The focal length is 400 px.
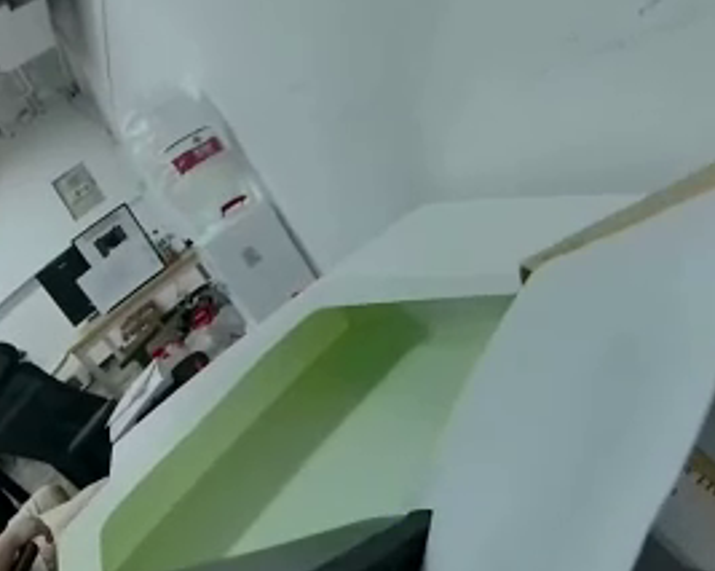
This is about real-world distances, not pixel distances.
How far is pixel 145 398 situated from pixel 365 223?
3.609 feet

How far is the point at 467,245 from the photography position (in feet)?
1.504

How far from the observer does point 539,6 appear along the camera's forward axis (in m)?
0.366

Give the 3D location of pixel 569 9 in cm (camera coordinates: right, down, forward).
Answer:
(20.4, -29.3, 34.1)

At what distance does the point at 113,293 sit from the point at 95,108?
147.58 inches

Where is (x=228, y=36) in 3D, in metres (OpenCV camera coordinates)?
(-0.349, -0.646, 0.983)

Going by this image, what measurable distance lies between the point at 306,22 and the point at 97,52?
2.844 metres

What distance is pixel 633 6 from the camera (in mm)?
286

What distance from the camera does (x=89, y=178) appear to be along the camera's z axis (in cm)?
475.9

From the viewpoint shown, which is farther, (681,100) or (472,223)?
(472,223)

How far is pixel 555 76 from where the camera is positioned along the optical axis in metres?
0.398

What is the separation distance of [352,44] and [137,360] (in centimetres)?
158.2

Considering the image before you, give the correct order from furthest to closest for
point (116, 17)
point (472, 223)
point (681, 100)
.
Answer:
point (116, 17) > point (472, 223) > point (681, 100)

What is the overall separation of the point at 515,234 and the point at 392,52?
37.2cm

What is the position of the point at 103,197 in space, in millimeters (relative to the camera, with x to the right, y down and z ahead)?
(-3237, -1146, 4863)

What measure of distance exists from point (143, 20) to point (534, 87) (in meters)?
1.687

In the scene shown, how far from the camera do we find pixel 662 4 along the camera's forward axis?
262 millimetres

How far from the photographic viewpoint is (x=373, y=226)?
3.187 feet

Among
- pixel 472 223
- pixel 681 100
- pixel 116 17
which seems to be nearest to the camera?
pixel 681 100

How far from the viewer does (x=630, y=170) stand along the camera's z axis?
380 mm

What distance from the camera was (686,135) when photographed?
0.306m

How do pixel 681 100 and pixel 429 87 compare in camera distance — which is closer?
pixel 681 100

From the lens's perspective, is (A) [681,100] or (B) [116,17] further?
(B) [116,17]
